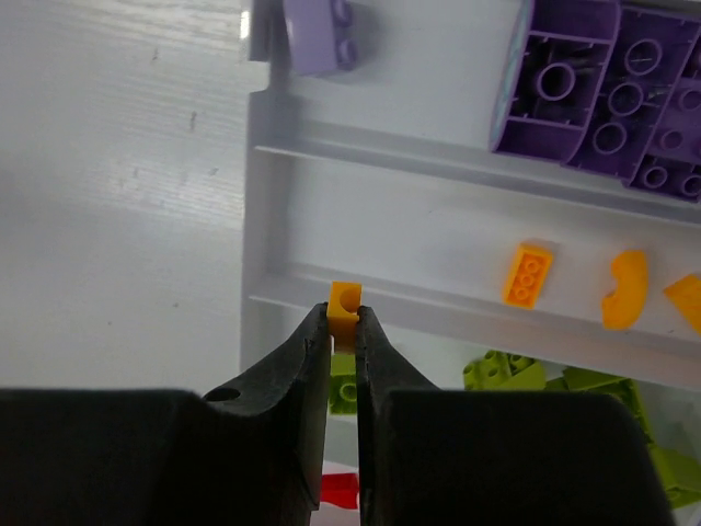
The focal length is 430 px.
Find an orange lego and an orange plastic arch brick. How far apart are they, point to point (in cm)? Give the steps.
Orange lego: at (531, 263), depth ≈ 22.3 cm
Orange plastic arch brick: at (624, 304), depth ≈ 21.4 cm
Offset in the image plane ≈ 4.8 cm
Depth offset = 22.3 - 21.4 = 0.9 cm
Distance = √(offset in the image plane² + depth offset²) = √(4.8² + 0.9²) = 4.9 cm
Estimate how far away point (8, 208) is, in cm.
27.9
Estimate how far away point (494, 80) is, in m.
0.199
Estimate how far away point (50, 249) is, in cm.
28.6
